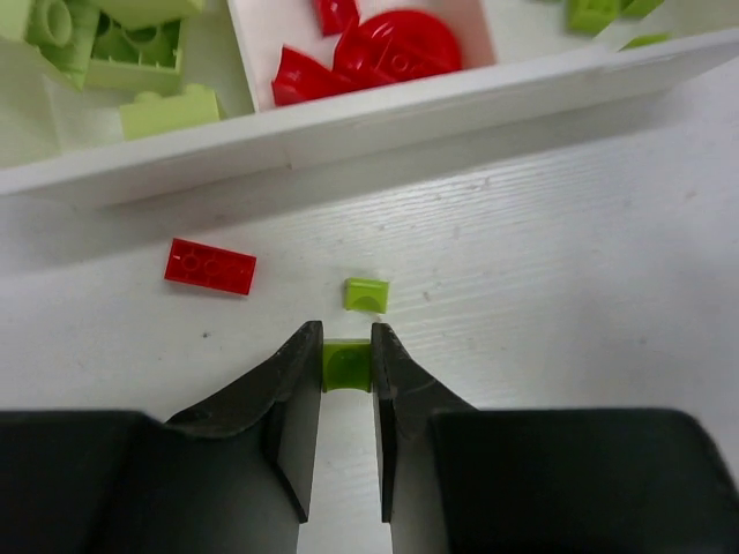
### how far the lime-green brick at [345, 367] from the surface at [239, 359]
6.2 cm

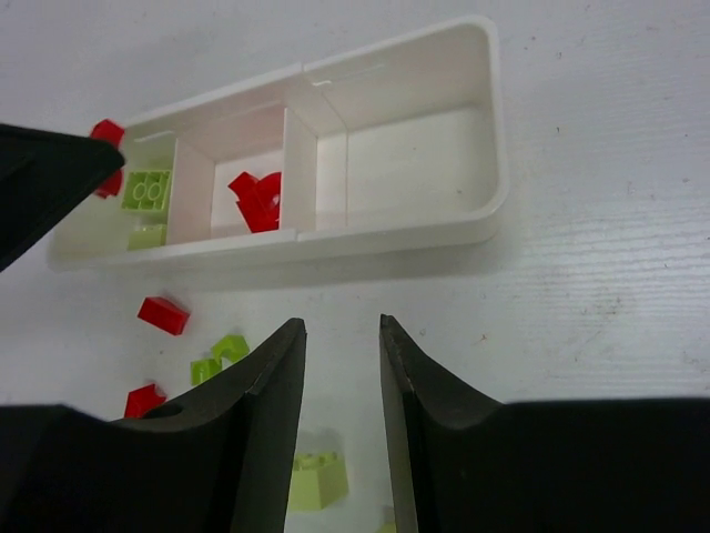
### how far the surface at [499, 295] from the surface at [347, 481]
13.2 cm

